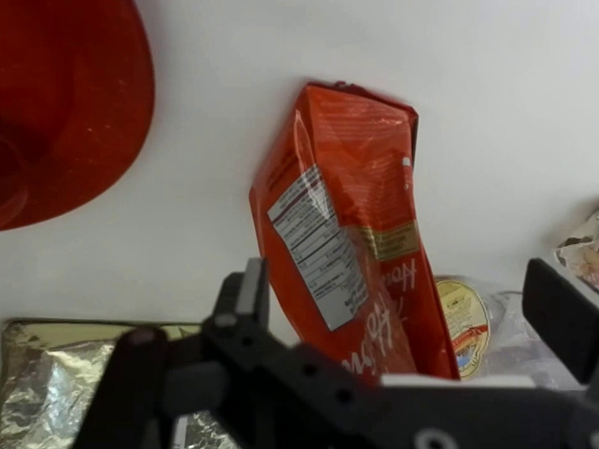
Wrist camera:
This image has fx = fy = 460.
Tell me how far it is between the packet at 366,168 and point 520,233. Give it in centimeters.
26.8
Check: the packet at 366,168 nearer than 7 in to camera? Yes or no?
no
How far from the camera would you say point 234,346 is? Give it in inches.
4.2
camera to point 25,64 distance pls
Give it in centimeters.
20.6
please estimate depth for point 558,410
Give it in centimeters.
8.9
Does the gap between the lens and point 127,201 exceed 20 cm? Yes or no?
yes
